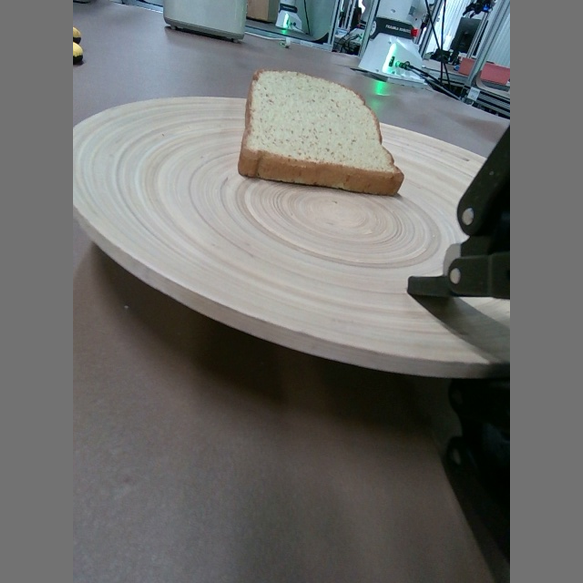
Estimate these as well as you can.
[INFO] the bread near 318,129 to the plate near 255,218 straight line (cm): 11.1
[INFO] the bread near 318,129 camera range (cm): 26.3
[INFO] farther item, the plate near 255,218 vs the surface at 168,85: surface at 168,85
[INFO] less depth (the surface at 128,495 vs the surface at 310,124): surface at 128,495
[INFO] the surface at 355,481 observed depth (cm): 10.8
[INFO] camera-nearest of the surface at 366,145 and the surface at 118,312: surface at 118,312
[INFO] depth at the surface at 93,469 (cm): 9.7
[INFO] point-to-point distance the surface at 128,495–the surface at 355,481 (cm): 6.5
